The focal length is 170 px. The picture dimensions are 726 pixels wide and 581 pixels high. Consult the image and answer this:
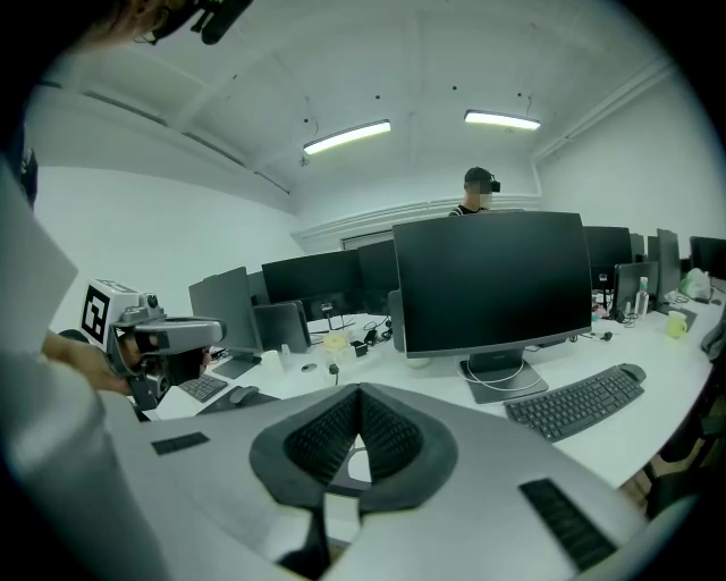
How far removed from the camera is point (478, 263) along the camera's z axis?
336 mm

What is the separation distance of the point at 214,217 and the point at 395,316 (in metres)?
2.68

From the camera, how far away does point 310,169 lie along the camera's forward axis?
297.0 cm

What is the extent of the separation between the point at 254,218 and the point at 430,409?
3289mm

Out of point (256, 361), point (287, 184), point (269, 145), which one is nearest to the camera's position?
point (256, 361)

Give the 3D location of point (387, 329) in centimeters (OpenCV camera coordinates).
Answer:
(13.9, 19.1, 90.6)

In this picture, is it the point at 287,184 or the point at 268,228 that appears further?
the point at 287,184

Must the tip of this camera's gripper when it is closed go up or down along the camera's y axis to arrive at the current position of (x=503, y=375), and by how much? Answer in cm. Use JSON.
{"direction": "down", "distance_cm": 17.5}

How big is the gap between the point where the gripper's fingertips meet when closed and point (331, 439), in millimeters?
41

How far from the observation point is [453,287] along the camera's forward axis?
35.5cm

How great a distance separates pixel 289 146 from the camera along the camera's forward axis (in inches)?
82.06

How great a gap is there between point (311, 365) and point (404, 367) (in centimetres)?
36.9

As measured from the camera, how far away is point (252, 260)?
7.795ft

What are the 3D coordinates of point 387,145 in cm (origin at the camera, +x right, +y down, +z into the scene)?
(46.8, -272.0, 252.5)

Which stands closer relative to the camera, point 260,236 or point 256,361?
point 256,361

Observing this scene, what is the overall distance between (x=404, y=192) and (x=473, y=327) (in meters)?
3.34

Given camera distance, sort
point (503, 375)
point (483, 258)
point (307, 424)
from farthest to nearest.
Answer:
point (503, 375) → point (483, 258) → point (307, 424)

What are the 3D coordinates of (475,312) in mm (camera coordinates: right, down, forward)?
(257, 41, 342)

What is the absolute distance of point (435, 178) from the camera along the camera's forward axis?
2755mm

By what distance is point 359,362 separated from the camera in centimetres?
58.9

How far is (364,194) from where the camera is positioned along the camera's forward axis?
10.166 ft

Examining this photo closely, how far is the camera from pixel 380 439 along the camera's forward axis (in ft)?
0.27

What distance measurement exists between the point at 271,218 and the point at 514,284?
11.564ft

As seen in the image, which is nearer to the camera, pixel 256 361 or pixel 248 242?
pixel 256 361

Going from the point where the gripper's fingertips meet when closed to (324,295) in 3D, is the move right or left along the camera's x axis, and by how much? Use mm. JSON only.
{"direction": "left", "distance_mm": 198}

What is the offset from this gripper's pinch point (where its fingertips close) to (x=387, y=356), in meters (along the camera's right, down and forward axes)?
(0.108, 0.193, 0.539)

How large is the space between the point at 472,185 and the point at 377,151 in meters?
2.85
